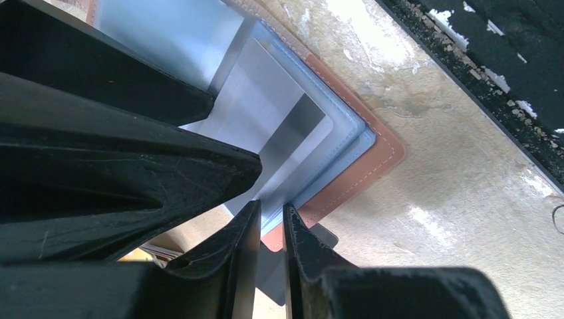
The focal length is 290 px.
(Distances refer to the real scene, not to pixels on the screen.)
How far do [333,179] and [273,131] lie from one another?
36 mm

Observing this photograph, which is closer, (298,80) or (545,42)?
(545,42)

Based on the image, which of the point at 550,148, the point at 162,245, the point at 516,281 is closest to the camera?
the point at 550,148

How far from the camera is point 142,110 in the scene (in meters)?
0.128

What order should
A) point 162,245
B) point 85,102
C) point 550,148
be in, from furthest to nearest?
1. point 162,245
2. point 550,148
3. point 85,102

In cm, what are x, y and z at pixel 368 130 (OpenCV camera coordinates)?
(3.4, -1.3, 12.0)

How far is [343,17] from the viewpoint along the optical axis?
0.362 ft

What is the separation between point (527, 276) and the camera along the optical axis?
0.118 metres

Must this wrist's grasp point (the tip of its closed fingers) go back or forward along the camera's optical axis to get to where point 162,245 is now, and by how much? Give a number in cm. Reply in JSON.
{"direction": "forward", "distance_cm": 9.8}

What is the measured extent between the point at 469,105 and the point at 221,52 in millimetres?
104

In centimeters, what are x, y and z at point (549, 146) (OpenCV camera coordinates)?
(8.9, -0.5, 9.6)

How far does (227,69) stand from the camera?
0.131m

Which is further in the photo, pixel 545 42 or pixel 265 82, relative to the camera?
pixel 265 82

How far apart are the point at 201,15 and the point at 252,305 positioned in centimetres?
12.6

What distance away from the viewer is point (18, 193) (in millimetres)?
62

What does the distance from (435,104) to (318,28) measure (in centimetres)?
5.5

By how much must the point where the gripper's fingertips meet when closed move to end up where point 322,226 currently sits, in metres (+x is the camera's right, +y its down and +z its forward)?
(0.028, 0.011, 0.008)

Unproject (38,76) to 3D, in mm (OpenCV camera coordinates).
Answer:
(-91, -31, 103)

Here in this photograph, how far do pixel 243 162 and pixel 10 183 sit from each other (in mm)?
57

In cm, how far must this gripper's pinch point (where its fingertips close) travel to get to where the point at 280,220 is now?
1.2

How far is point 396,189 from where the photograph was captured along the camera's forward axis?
0.129 metres

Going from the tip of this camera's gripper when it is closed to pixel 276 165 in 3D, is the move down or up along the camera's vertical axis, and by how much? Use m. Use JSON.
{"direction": "up", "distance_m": 0.022}

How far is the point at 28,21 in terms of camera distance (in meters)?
0.095

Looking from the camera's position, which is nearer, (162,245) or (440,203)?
(440,203)

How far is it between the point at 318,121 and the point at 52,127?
89 mm

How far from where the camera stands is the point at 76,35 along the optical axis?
0.102 metres

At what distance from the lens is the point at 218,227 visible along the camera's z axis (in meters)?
0.200
